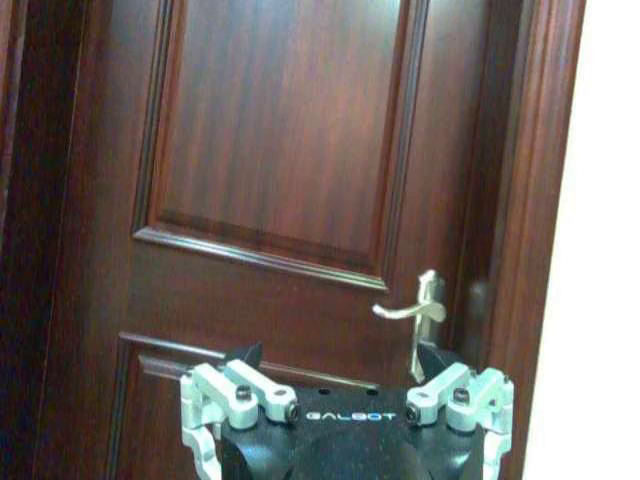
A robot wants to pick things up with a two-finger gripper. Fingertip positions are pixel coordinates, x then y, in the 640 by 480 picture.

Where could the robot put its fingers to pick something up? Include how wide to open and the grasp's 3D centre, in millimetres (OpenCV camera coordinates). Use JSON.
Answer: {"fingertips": [[403, 321], [405, 294]], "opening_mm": 33, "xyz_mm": [134, 82, 543]}

